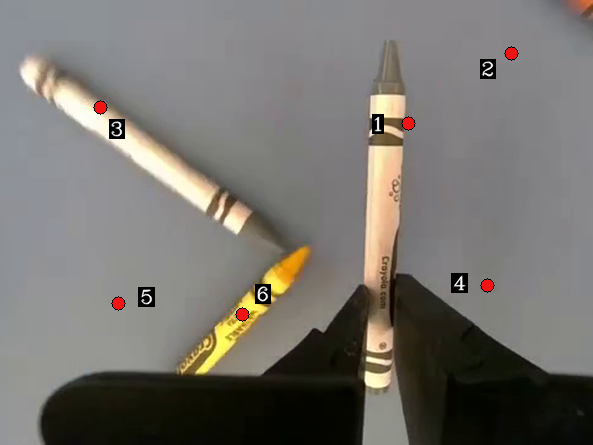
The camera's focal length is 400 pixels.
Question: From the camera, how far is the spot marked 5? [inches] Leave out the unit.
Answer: 5.8

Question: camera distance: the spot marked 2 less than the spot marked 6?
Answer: yes

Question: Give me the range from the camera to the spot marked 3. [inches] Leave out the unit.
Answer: 5.0

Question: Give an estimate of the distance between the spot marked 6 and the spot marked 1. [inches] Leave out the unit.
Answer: 3.1

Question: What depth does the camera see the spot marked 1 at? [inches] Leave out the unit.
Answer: 4.6

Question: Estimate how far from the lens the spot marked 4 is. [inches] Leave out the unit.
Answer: 4.9

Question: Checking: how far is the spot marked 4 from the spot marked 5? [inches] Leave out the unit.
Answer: 5.0

